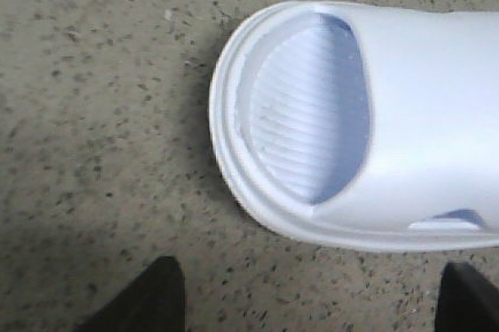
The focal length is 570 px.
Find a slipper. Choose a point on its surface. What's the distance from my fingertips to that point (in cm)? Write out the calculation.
Where the fingertips would meet: pixel (315, 300), depth ≈ 11.6 cm
Slipper: pixel (381, 129), depth ≈ 18.7 cm
Ahead = object depth - fingertip depth = 18.7 - 11.6 = 7.1 cm
Right of the fingertips ≈ 2.2 cm
Down from the fingertips ≈ -3.6 cm
Total distance = √(ahead² + right² + down²) = √(7.1² + 2.2² + (-3.6)²) = 8.3 cm
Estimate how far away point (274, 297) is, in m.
0.198
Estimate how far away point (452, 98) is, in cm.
20.1
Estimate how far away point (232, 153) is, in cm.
17.4
